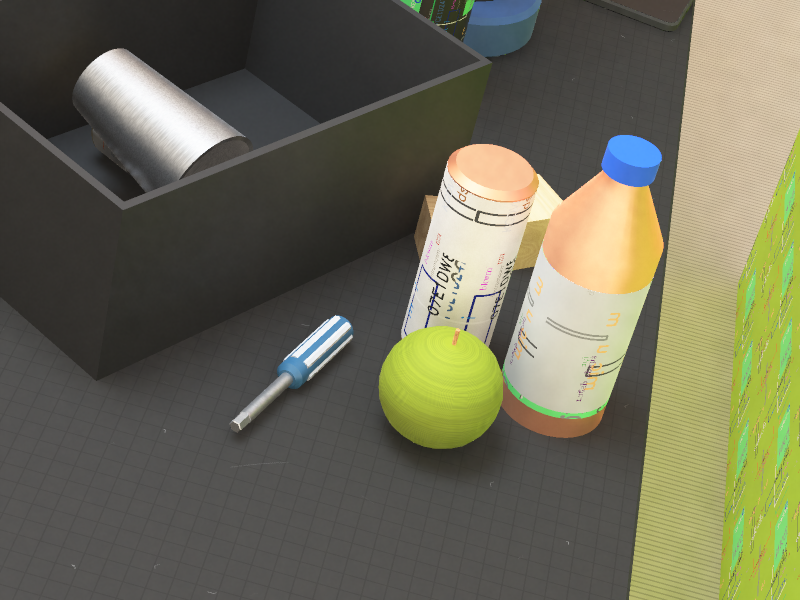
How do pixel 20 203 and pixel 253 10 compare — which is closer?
pixel 20 203

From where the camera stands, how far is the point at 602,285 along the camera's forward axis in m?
1.098

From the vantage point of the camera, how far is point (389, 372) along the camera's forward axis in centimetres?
111.2

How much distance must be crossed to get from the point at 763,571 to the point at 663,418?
0.461 metres

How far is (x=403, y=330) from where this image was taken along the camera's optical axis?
119.8 centimetres

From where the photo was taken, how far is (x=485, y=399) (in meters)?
1.105

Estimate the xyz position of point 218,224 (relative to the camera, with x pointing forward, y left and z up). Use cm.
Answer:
(112.3, 10.2, 4.2)

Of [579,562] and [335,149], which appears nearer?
[579,562]

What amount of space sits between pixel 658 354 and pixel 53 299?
1.612m

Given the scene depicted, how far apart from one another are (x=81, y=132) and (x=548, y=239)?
0.352 m

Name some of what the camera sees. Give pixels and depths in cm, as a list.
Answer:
- screwdriver [300,365]: 114.2 cm
- bottle [585,296]: 110.4 cm

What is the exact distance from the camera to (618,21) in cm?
157.4

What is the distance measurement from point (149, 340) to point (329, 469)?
129 millimetres

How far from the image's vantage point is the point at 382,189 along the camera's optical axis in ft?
4.052

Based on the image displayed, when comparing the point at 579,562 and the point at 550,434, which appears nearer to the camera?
the point at 579,562

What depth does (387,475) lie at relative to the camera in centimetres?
111.2

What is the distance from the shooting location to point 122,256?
3.518 ft

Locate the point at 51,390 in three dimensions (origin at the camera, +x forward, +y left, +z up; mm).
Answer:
(1108, 192, -50)
